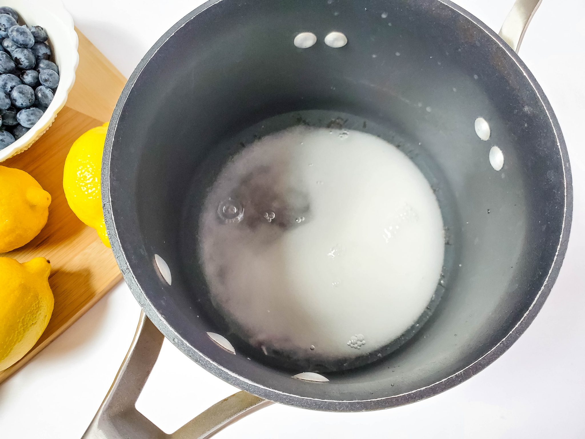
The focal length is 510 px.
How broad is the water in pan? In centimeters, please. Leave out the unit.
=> 18.2
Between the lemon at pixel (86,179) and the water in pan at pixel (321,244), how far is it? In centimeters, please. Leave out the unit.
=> 16.8
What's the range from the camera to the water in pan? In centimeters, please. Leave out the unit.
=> 37.9
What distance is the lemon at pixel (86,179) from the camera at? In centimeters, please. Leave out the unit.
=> 31.4
